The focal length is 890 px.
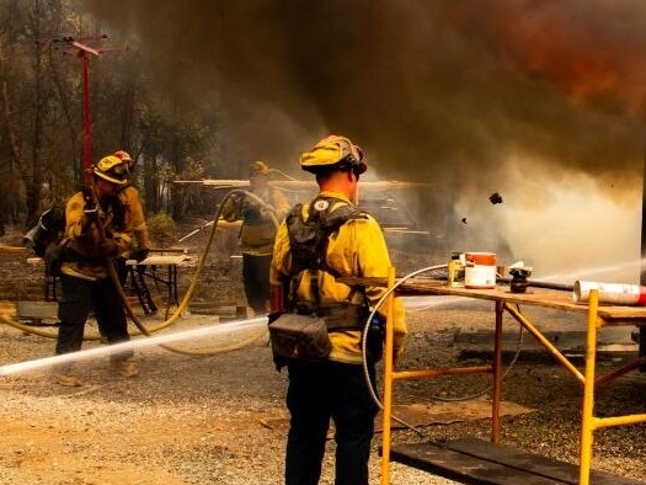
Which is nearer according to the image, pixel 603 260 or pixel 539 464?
pixel 539 464

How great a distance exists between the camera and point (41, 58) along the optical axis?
2439cm

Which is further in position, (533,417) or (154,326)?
(154,326)

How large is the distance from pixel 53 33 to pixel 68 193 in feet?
15.7

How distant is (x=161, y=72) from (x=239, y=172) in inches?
497

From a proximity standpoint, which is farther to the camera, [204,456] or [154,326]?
[154,326]

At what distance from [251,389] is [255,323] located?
281 cm

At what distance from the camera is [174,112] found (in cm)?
2284

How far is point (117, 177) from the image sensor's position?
727 centimetres

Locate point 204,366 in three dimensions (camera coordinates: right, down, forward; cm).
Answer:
(-109, 115, 833)

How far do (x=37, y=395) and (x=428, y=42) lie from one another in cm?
461

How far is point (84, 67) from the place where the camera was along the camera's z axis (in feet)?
44.0

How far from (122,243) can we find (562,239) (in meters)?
8.72

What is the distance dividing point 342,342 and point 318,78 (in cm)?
564

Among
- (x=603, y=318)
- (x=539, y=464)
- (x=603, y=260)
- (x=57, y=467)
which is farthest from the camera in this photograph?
(x=603, y=260)

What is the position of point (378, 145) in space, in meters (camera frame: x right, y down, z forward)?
(0.61, -1.06, 9.69)

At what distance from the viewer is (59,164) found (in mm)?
23889

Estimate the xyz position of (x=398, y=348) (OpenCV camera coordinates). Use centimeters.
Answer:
(32, 45, 376)

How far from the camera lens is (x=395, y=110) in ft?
29.9

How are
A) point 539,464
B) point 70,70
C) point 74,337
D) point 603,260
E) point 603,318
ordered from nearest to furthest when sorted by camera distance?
point 603,318
point 539,464
point 74,337
point 603,260
point 70,70

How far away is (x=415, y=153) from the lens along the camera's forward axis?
32.2 feet

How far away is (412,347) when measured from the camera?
9342 mm

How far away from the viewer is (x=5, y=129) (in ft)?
75.9
